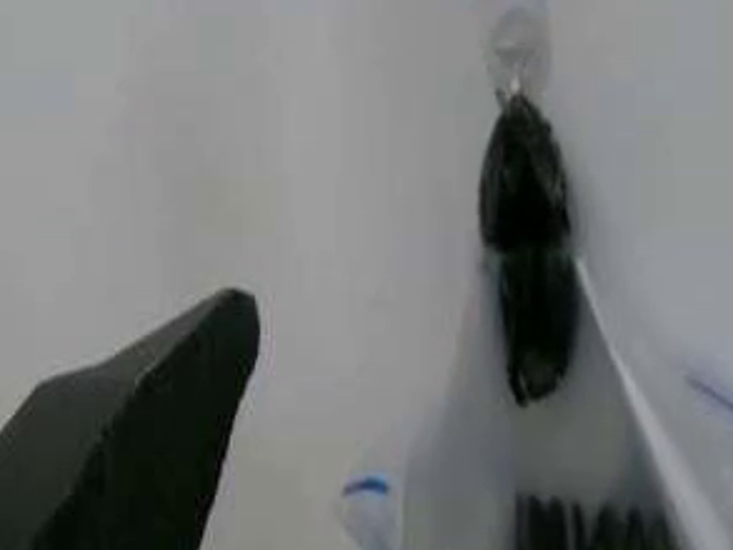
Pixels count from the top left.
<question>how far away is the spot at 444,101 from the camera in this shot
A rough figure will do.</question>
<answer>roughly 0.47 m</answer>
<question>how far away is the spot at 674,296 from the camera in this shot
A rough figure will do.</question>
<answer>roughly 0.38 m</answer>
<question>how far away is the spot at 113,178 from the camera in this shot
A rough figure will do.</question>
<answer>roughly 0.70 m</answer>
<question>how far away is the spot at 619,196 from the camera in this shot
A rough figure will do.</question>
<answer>roughly 0.40 m</answer>
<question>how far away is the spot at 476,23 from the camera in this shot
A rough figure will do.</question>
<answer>roughly 0.46 m</answer>
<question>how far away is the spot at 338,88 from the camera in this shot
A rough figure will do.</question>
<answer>roughly 0.53 m</answer>
